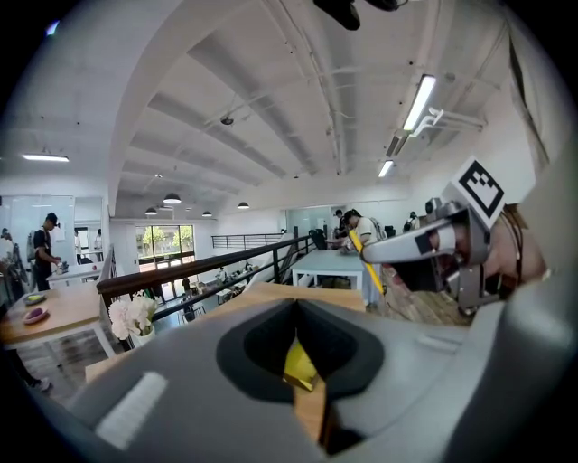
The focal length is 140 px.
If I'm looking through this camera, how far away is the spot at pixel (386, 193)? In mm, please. 4770mm.
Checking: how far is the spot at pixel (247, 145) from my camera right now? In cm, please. 366.0cm.
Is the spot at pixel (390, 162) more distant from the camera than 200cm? Yes.
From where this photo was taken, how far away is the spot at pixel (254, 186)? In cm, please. 671.0cm.
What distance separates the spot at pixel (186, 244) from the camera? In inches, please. 259.4in.
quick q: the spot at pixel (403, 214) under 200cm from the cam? No.
